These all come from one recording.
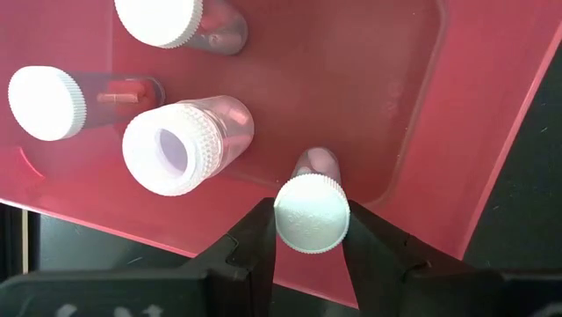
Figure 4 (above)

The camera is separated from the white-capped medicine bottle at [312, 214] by 9.4 centimetres.
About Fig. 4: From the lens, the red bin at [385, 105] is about 14.6 centimetres away.
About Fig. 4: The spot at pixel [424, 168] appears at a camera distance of 13.1 centimetres.
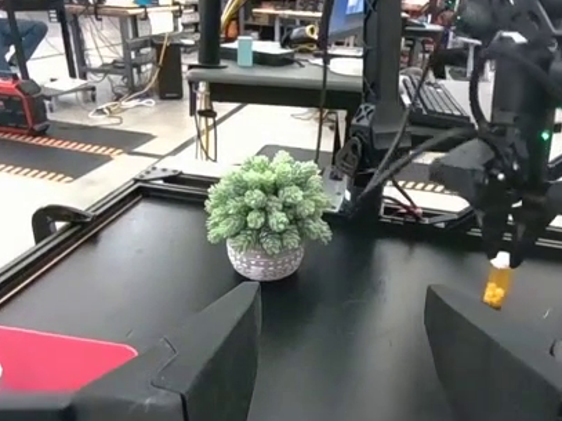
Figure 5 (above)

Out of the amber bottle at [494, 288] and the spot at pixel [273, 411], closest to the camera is the spot at pixel [273, 411].
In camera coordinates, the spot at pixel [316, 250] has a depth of 64.4 centimetres.
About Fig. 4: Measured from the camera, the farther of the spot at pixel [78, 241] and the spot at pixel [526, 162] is the spot at pixel [78, 241].
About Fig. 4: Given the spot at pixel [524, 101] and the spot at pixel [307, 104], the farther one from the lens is the spot at pixel [307, 104].
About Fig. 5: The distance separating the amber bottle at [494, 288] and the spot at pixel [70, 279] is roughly 51.6 centimetres.
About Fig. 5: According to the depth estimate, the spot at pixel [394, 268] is 60.5 centimetres from the camera.
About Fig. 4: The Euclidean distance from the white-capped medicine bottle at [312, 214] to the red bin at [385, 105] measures 8.2 centimetres.
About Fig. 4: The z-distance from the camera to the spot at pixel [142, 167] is 11.0 centimetres.
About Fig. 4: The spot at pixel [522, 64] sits 8.4 centimetres from the camera.
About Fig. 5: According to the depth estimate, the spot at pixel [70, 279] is 56.8 centimetres from the camera.
